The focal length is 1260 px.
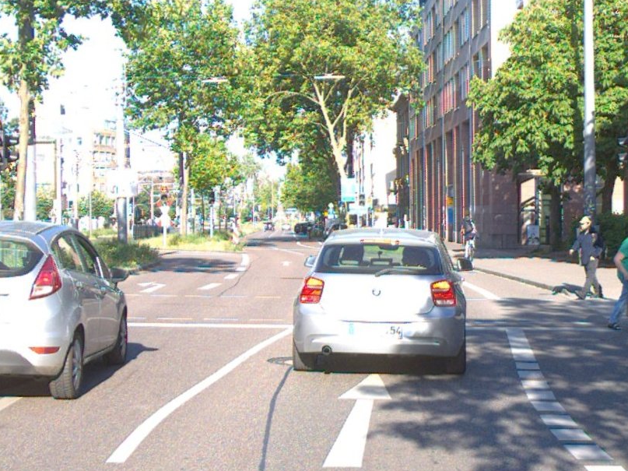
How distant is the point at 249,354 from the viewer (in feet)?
47.0

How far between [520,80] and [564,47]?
2.47m

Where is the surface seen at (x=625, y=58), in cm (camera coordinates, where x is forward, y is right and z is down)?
(4334, 1087, -587)

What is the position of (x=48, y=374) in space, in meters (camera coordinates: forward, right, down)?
(10.22, -2.12, 1.06)

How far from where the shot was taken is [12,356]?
10158 mm

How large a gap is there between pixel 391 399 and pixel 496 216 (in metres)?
55.3

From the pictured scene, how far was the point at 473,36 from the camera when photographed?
239 ft

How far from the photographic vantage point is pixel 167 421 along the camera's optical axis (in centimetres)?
988

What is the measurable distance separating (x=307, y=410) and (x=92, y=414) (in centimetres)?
175

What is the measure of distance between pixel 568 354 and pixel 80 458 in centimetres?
759

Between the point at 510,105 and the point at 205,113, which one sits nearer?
the point at 510,105

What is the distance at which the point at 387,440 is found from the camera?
9007 mm

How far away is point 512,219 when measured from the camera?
6552 centimetres

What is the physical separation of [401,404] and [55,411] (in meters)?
2.88

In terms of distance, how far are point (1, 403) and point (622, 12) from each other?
35938 millimetres

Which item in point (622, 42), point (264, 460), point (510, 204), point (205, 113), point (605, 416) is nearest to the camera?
point (264, 460)

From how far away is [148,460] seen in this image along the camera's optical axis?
828 centimetres

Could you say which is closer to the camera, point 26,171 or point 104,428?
point 104,428

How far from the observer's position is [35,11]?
28.4 m

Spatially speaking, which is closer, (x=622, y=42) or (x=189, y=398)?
(x=189, y=398)

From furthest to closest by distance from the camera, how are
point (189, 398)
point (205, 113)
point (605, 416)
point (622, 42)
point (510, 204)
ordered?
1. point (205, 113)
2. point (510, 204)
3. point (622, 42)
4. point (189, 398)
5. point (605, 416)

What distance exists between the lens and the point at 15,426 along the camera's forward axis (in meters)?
9.53

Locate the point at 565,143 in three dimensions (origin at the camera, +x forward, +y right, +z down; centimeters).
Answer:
(4343, 878, -306)
